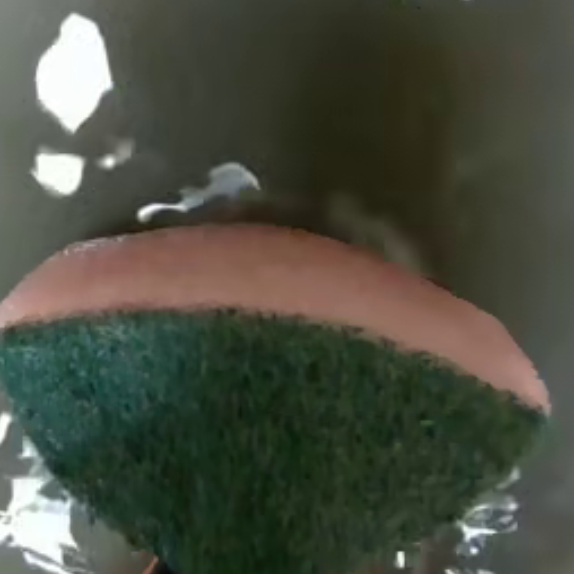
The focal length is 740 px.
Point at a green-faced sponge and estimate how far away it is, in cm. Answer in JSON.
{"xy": [263, 432], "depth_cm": 7.0}
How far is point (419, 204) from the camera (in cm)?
9.1
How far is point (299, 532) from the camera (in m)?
0.073
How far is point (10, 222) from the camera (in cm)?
9.5
